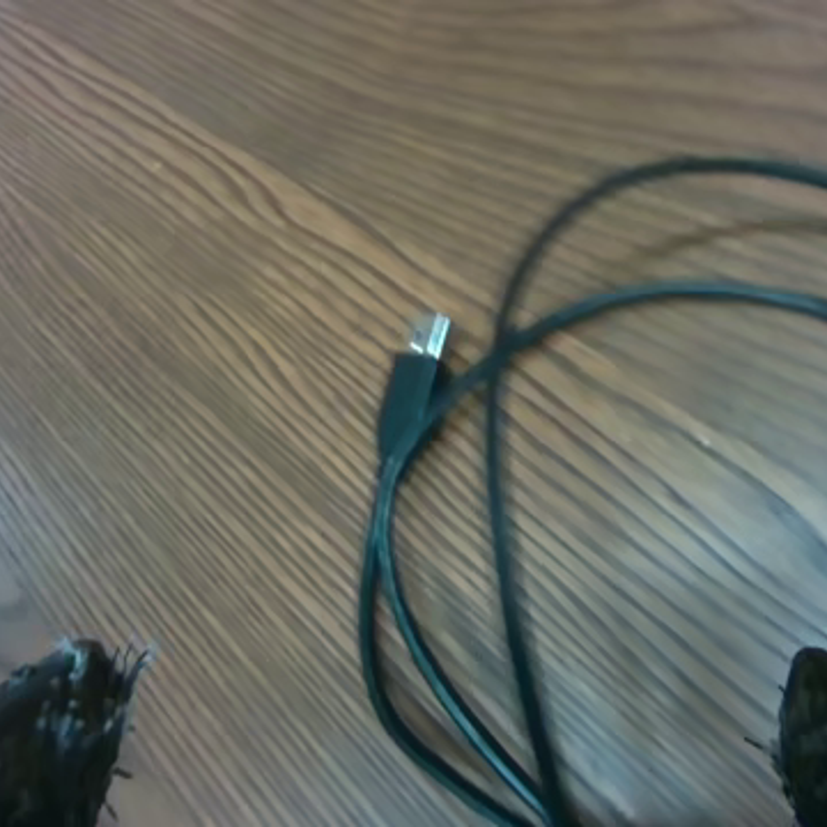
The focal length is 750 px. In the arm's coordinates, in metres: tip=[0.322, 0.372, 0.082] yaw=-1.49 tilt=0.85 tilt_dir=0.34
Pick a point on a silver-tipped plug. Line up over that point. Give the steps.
Silver-tipped plug: at (419, 357)
Spot straight below the gripper: (569, 696)
Error right in the image ≈ -0.037 m
Error up in the image ≈ 0.088 m
Image right, in the arm's axes = (cos(yaw), sin(yaw)) = (cos(-1.49), sin(-1.49)) = (0.081, -0.997)
Image up, in the arm's axes = (-sin(yaw), cos(yaw)) = (0.997, 0.081)
Move = error right × image right + error up × image up = -0.037 × (0.081, -0.997) + 0.088 × (0.997, 0.081) = (0.085, 0.044) m
Target = tip + move = (0.322, 0.372) + (0.085, 0.044) = (0.407, 0.416) m
Distance to move = √(0.085² + 0.044²) = 0.096 m
Lined up before the move (within 0.02 m)? 0.096 ≥ 0.02, so no
